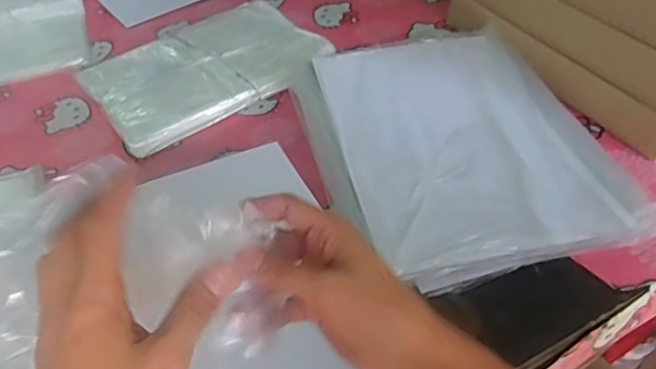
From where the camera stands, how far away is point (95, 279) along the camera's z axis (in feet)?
0.95

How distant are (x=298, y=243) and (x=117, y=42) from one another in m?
0.74

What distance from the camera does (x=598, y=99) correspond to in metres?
0.73

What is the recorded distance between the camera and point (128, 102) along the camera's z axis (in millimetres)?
784

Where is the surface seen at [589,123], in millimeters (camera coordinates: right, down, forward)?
(325, -76, 745)

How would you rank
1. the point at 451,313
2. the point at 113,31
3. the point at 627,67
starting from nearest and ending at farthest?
1. the point at 451,313
2. the point at 627,67
3. the point at 113,31

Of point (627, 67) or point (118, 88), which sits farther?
point (118, 88)

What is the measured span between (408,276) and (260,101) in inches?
14.25

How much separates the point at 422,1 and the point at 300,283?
2.599 feet

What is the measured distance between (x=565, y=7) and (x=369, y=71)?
249mm

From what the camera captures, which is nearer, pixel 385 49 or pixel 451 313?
pixel 451 313

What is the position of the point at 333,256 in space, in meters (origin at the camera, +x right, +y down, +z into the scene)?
(0.003, 0.043, 0.346)

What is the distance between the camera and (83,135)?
780 millimetres

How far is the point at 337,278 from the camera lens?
0.33 metres

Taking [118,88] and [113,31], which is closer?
[118,88]

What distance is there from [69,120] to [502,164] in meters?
0.58

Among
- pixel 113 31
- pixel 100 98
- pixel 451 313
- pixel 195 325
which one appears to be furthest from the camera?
pixel 113 31

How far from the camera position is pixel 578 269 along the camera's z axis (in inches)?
22.86

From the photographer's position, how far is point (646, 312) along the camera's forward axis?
1.976 ft

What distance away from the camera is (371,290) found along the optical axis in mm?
332

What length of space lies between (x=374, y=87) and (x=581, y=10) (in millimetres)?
259

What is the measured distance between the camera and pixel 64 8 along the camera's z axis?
40.18 inches

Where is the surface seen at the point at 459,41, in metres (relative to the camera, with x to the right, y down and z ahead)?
(0.183, -0.199, 0.823)
